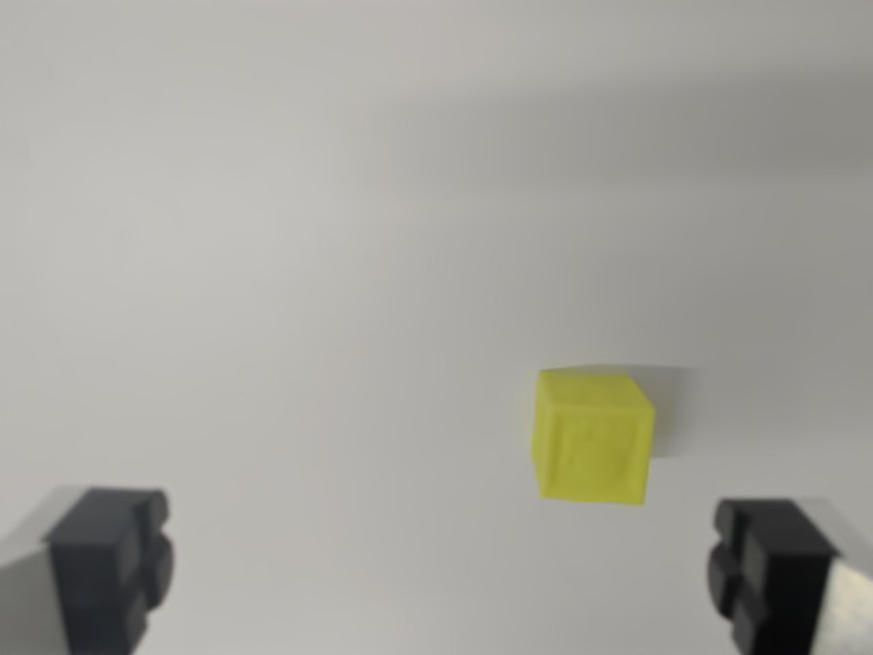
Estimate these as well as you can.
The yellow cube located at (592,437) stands 5.0 centimeters high.
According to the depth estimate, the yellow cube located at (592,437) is 35.7 centimeters from the camera.
